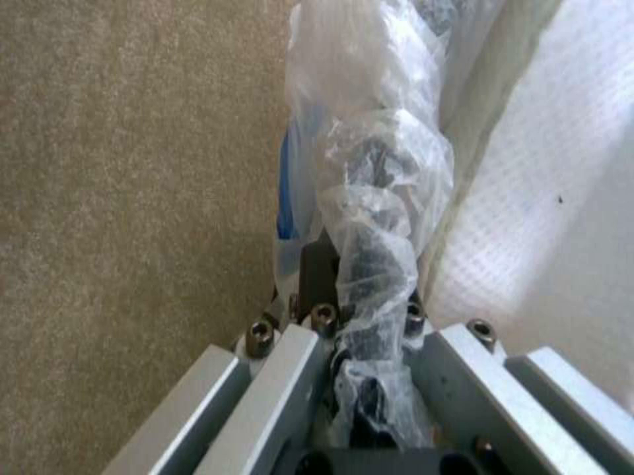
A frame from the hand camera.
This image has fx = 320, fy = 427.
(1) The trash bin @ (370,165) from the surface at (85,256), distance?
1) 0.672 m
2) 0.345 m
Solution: 2)
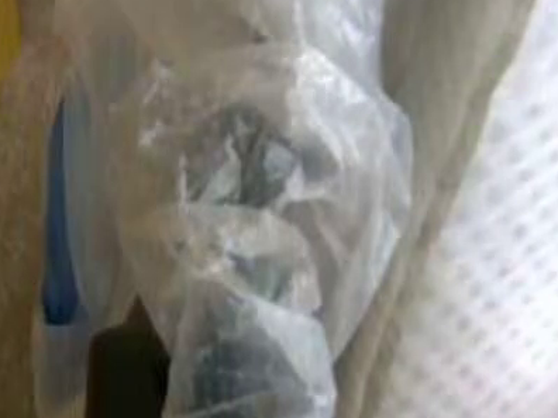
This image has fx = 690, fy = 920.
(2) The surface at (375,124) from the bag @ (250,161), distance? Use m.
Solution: 0.020 m
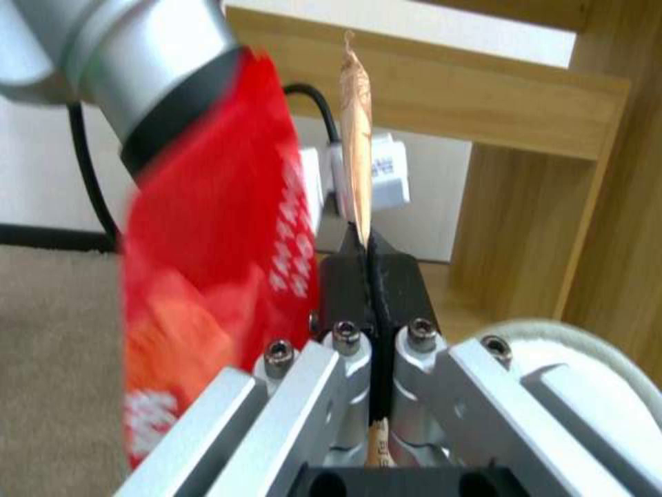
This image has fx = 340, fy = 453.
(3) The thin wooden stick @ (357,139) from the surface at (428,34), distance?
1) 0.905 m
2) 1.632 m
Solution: 1)
